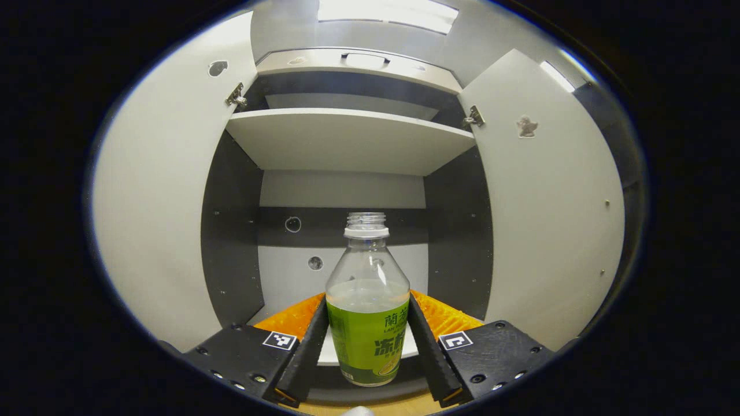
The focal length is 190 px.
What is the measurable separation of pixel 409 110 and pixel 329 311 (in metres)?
0.55

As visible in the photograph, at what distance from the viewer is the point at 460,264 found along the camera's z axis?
41.3 centimetres

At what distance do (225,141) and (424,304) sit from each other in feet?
1.31

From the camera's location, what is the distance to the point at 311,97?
0.37 metres

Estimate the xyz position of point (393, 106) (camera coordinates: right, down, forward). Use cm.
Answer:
(5.3, -32.7, 43.3)

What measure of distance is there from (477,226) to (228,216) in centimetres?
51.7

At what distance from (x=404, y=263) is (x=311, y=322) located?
0.48 metres

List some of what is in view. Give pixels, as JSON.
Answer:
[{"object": "clear bottle", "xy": [367, 312]}]

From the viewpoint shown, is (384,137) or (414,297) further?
(384,137)

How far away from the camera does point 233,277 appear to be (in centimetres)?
27.5

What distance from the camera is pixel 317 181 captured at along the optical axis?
0.51m

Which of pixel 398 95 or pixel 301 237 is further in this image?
pixel 301 237

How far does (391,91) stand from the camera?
0.36 m

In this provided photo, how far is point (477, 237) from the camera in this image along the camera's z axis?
0.36 metres

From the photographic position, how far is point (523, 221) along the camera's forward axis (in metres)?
0.24

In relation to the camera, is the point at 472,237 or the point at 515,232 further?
the point at 472,237

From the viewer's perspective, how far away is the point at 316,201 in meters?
0.50

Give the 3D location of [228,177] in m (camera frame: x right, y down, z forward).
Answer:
(-0.279, -0.074, 0.272)
